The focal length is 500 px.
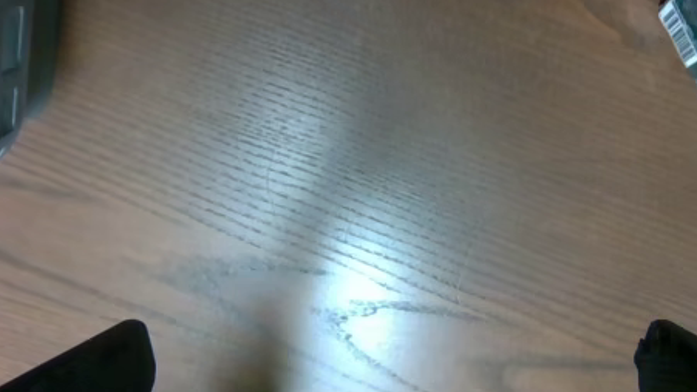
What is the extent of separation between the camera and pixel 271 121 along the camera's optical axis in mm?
281

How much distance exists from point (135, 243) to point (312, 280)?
11.3cm

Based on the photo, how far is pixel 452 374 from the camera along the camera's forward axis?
0.343 metres

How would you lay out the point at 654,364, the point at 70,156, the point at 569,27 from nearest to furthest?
1. the point at 654,364
2. the point at 569,27
3. the point at 70,156

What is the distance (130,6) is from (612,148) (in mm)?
267

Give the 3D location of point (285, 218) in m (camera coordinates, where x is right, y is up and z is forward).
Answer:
(-0.037, -0.013, 0.305)

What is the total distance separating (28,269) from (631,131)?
37.8 cm

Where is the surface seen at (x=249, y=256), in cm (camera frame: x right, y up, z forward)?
(-6.0, -3.8, 32.0)

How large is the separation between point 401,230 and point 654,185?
5.80 inches

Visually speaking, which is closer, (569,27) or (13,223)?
(569,27)

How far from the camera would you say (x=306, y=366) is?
0.353 meters

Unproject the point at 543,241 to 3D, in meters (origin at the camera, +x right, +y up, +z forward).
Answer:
(0.117, -0.027, 0.293)

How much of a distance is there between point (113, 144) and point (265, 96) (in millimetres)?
95

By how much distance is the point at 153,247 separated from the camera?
32.5cm

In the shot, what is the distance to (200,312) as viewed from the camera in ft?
1.124

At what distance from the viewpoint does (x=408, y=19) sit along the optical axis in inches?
9.80

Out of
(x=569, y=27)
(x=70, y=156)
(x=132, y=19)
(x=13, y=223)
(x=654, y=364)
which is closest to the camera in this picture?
(x=654, y=364)

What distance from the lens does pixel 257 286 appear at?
0.329 m

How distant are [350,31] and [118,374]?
205 millimetres

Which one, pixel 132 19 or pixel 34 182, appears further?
pixel 34 182

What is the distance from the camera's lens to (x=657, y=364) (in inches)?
3.39

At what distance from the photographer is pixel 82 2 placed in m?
0.264

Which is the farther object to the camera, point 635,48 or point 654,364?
point 635,48
